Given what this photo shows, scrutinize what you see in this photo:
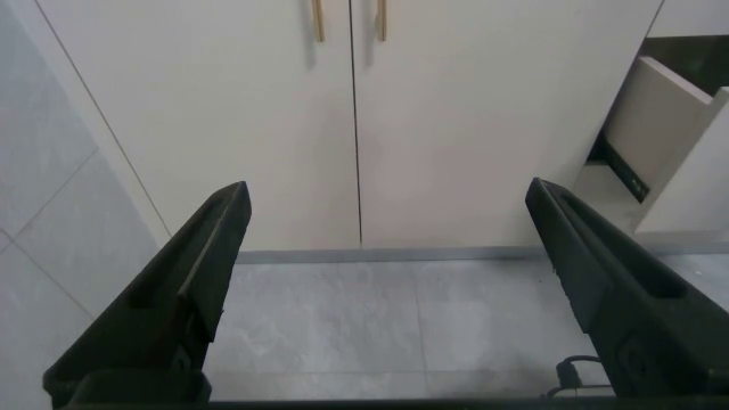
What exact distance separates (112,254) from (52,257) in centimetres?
12.9

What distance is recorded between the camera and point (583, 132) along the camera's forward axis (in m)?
0.638

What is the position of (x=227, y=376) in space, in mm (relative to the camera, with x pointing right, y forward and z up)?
(-282, 762, -353)

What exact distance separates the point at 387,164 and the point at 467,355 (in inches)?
17.58

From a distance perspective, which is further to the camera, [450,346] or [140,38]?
[450,346]

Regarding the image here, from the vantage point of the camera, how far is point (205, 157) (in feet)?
2.153

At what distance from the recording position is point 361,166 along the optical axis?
2.239 ft

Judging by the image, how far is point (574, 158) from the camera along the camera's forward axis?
2.235 feet

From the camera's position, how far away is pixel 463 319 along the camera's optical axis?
0.840 m

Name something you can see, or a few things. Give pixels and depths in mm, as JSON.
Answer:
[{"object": "cabinet doors", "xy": [457, 114], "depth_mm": 608}]

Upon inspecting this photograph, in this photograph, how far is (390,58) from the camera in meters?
0.539

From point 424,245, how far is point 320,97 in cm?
43.1

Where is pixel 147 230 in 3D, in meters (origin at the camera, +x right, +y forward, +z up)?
(-0.451, 0.768, -0.050)

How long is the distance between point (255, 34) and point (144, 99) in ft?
0.706

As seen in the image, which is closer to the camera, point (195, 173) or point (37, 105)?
point (37, 105)

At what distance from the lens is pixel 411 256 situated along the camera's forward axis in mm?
941

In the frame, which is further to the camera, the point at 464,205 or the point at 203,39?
the point at 464,205

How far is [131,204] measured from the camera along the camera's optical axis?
717mm
